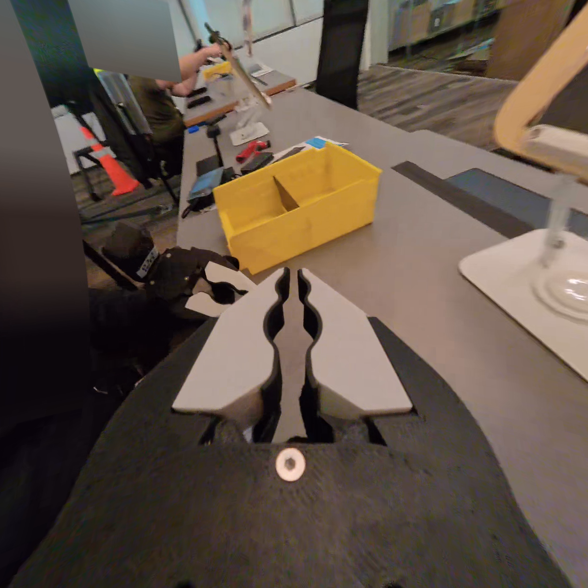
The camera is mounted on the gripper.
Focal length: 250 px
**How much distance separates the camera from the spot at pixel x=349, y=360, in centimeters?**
About 7.7 centimeters.

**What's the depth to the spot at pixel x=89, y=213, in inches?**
The depth is 114.0 inches.

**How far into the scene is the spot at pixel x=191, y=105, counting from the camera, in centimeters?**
Around 168.6 centimeters.

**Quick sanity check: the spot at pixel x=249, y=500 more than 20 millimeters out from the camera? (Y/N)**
Y

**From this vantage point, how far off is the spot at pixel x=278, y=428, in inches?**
Roughly 11.5 inches from the viewpoint.

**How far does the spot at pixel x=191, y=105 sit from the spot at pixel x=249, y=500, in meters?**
Roughly 2.223 meters in a straight line.

